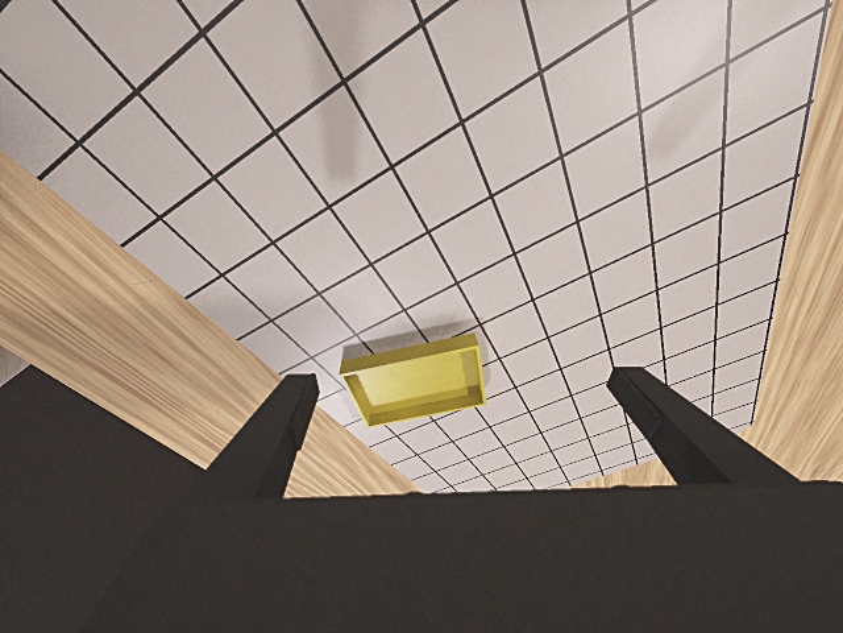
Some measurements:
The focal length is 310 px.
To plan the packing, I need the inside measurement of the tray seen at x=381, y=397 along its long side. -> 6.6cm
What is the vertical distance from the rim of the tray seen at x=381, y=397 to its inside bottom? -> 0.8cm
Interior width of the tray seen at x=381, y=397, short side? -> 4.2cm
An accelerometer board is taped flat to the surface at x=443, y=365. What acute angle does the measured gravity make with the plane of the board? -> 90°
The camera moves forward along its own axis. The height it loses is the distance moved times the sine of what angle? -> 54°
